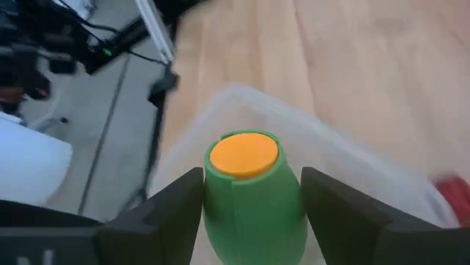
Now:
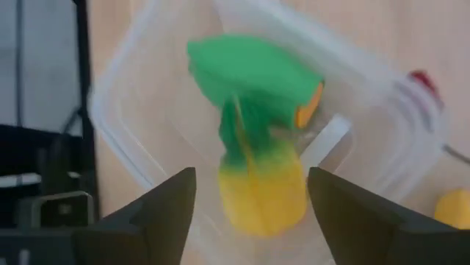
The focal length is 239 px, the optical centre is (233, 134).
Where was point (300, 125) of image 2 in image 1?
hidden
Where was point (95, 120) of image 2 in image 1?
hidden
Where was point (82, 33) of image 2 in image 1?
[156, 128]
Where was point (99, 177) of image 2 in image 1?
hidden
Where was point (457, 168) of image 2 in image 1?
out of view
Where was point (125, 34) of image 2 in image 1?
[187, 130]
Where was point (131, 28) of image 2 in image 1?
[193, 125]
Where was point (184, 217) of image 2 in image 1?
on the gripper
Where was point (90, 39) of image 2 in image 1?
[161, 132]
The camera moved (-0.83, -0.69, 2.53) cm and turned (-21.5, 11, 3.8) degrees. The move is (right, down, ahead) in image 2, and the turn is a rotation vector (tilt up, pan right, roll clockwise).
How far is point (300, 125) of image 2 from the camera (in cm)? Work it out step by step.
In image 1: hidden, so can't triangulate
Depth ≈ 13.5 cm
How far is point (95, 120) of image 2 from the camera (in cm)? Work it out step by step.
In image 1: hidden, so can't triangulate
Depth ≈ 23.0 cm
